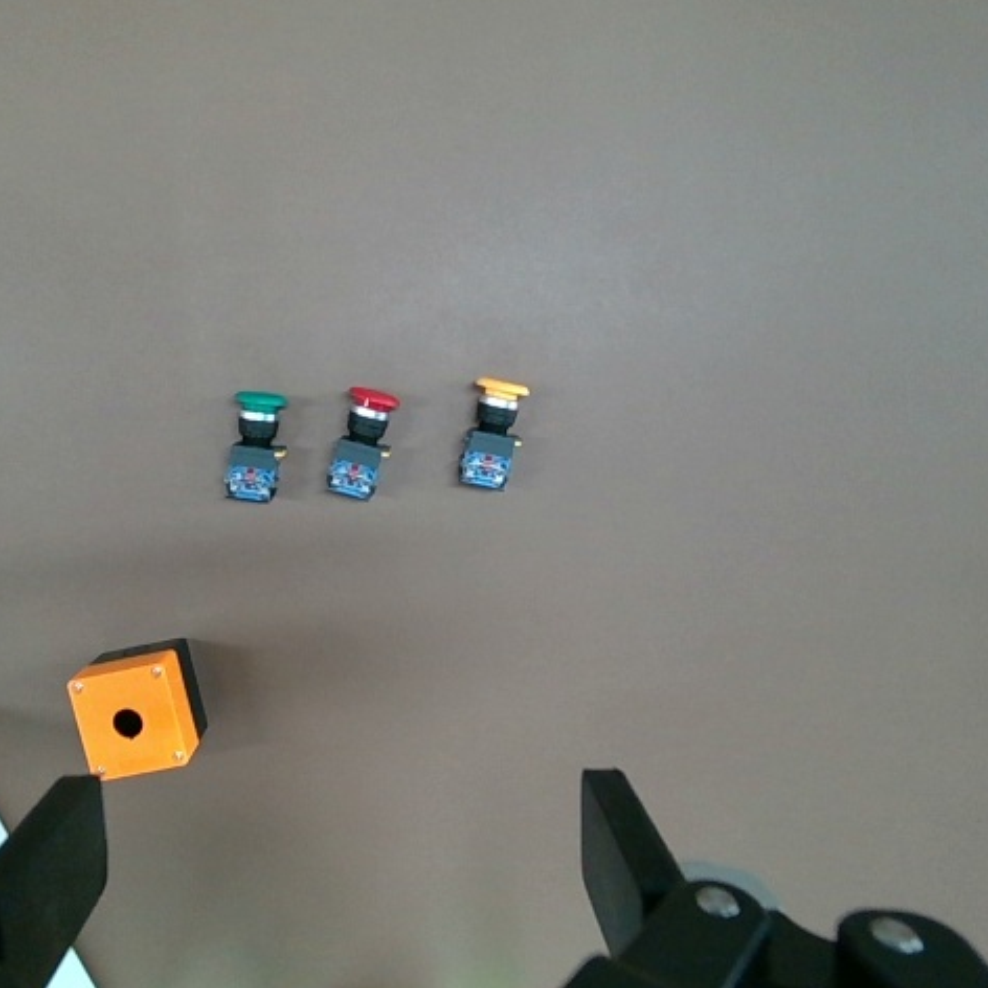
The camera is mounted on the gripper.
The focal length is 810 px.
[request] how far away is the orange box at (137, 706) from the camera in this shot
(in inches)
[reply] about 22.7 inches
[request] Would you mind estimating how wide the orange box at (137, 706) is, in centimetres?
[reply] about 8.9 centimetres
